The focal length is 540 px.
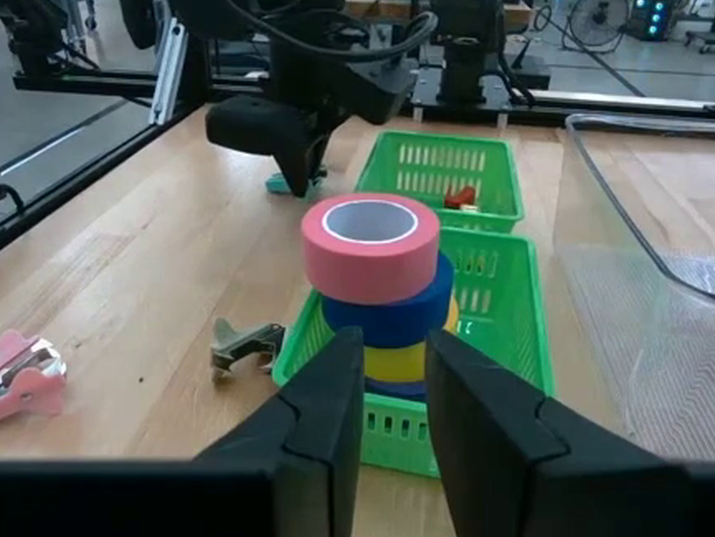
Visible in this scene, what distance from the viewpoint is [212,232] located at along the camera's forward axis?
1.407 feet

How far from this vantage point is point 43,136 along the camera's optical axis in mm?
2967

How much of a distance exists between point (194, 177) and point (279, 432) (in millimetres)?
488

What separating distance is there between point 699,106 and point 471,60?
1.051 feet

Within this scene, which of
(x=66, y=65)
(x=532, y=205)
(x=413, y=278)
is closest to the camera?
(x=413, y=278)

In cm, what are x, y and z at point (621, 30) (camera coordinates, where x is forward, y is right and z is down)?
(454.2, 225.2, -202.8)

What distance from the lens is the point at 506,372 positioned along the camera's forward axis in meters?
0.084

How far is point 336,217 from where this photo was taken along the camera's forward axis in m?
0.238

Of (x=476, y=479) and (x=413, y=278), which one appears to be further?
(x=413, y=278)

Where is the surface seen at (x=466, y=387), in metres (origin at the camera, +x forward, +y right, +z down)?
(0.080, 0.016, 0.018)

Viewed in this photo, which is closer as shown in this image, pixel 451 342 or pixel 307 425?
pixel 307 425

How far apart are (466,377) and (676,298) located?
0.560 feet

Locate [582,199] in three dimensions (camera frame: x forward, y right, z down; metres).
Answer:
(0.337, 0.141, -0.044)

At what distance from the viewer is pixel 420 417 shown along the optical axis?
0.205 m

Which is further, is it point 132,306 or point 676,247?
point 676,247

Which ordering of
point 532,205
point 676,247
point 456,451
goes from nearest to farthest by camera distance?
point 456,451 < point 676,247 < point 532,205

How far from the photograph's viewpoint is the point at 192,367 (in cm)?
29.7

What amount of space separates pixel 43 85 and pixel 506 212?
720 mm

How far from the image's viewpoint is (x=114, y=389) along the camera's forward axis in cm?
28.1

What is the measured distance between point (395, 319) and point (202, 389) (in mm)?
121

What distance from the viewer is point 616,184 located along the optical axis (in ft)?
1.755

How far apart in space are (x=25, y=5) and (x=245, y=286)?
25.25 inches

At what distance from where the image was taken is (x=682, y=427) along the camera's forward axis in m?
0.274
